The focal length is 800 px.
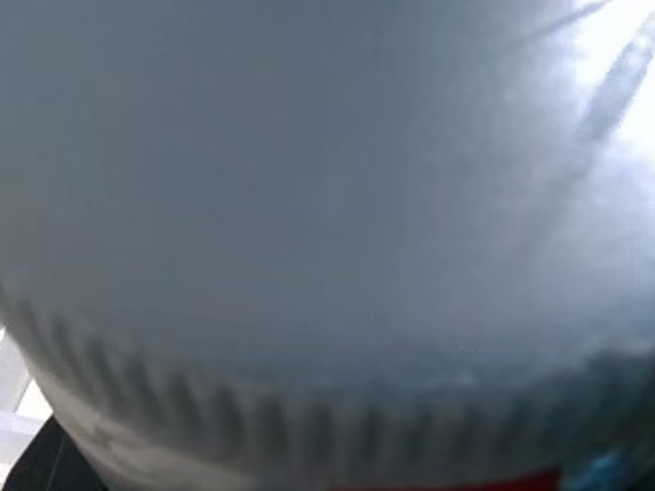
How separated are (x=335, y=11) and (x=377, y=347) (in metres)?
0.020

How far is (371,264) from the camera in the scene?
0.042m

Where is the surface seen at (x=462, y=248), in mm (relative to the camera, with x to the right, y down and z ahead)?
(7, 0, 42)

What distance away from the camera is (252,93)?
4.5cm

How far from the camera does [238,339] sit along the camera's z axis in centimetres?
4.1

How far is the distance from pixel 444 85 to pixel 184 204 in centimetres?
1.6

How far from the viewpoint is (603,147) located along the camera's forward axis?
4.4 cm

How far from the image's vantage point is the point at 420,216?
1.67 inches

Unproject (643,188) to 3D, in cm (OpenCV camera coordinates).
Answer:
(1.7, -0.3, 4.3)

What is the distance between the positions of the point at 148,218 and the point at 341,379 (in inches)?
0.54

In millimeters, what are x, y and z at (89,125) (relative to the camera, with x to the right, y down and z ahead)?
(-13, -7, 45)

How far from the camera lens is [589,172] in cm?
4.3

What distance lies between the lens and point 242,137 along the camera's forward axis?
0.044 meters

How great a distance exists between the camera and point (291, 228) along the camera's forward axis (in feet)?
0.139

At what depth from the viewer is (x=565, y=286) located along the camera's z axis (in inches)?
1.64
